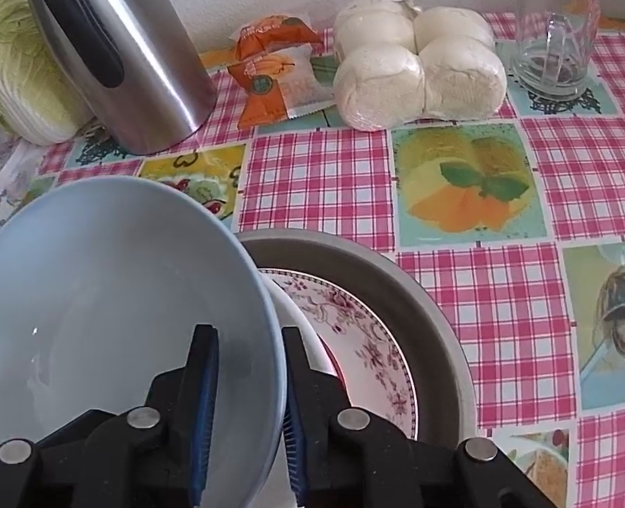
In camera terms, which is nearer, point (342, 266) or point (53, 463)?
point (53, 463)

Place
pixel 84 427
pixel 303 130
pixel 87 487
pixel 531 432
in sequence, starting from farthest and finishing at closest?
1. pixel 303 130
2. pixel 531 432
3. pixel 84 427
4. pixel 87 487

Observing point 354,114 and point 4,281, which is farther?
point 354,114

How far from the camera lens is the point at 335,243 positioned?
248 mm

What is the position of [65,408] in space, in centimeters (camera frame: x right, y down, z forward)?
(-8.6, 5.8, 12.6)

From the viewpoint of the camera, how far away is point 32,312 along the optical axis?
0.127 m

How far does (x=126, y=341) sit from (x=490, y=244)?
0.250m

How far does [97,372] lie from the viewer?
0.429ft

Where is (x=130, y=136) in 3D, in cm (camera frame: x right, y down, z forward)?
(-18.4, -12.1, 39.3)

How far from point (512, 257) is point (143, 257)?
0.249 meters

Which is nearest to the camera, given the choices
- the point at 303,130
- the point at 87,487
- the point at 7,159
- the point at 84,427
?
the point at 87,487

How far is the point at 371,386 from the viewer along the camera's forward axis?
0.725 ft

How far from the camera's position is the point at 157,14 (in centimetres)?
31.9

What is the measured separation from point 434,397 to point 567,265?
0.155 m

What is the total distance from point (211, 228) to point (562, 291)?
0.257 m

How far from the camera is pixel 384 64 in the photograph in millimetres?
298

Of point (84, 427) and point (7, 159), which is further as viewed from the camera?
point (7, 159)

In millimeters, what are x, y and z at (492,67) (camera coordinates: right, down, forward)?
(147, -140, 288)

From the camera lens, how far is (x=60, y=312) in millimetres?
133

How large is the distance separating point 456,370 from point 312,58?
0.320 metres

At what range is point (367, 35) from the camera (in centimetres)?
32.0

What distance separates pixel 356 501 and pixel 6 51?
1.542ft

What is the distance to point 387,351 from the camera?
0.215 m
